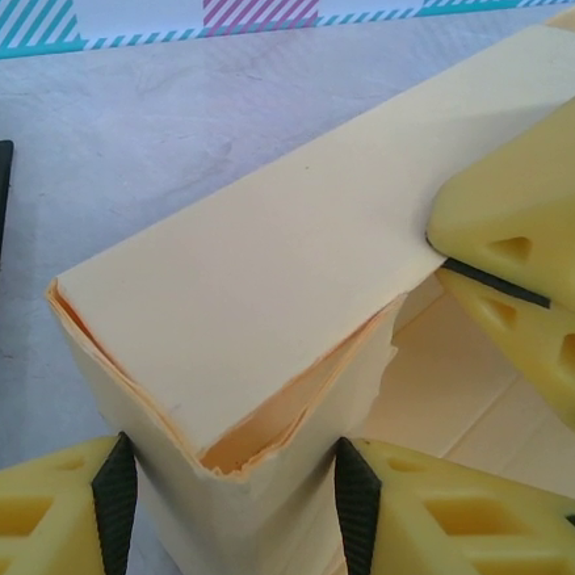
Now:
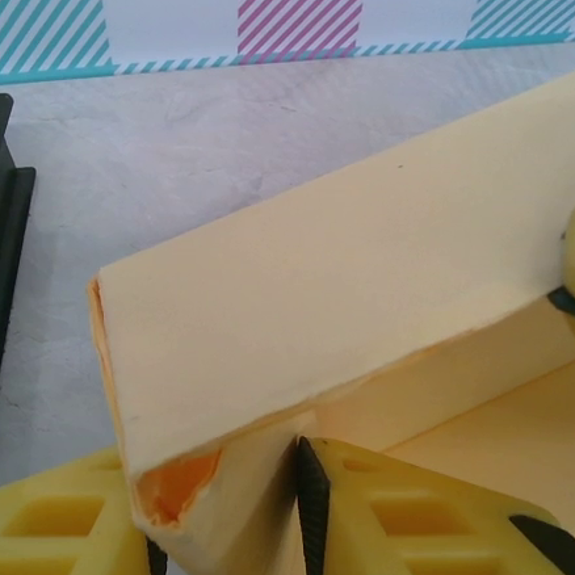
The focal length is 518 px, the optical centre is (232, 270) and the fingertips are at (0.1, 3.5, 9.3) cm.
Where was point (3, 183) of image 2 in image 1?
out of view
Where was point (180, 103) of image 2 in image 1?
[150, 75]
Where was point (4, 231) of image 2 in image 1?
out of view
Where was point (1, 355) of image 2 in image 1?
out of view
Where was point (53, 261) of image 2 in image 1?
[36, 228]
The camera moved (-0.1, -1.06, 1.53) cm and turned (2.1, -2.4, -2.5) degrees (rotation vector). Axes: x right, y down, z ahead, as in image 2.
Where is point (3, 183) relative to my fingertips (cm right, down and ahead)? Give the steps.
In image 1: out of view, so can't triangulate
Depth by eye ≈ 21.0 cm
Right of the camera = (x − centre x) × depth / focal length = (3 − 232) × 21.0 / 518 = -9.3 cm
Down from the camera = (y − centre y) × depth / focal length = (183 − 270) × 21.0 / 518 = -3.5 cm
From the fingertips = (right, down, depth) − fingertips = (-9.3, -3.5, 21.0) − (0.1, 3.5, 9.3) = (-9.4, -7.0, 11.7) cm
Between the fingers? no
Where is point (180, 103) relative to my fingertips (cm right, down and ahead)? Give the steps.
In image 1: (150, 75)
Lens distortion: small
Corrected for the turn = (150, 75) rotated by (-2.1, 2.4, 2.5) degrees = (181, 95)
Disparity in y = 95 − 103 = -8 px, too small to triangulate
Depth by eye ≈ 30.1 cm
Right of the camera = (x − centre x) × depth / focal length = (180 − 232) × 30.1 / 518 = -3.0 cm
Down from the camera = (y − centre y) × depth / focal length = (103 − 270) × 30.1 / 518 = -9.7 cm
From the fingertips = (right, down, depth) − fingertips = (-3.0, -9.7, 30.1) − (0.1, 3.5, 9.3) = (-3.1, -13.2, 20.8) cm
Between the fingers? no
